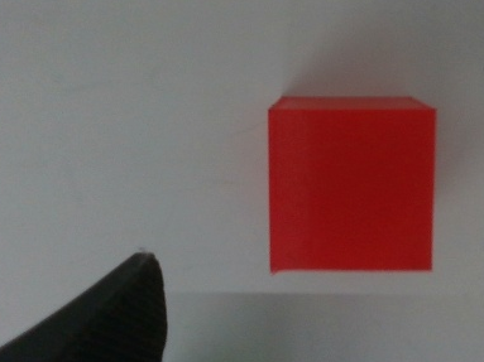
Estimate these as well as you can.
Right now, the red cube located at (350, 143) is 5.9cm from the gripper tips.
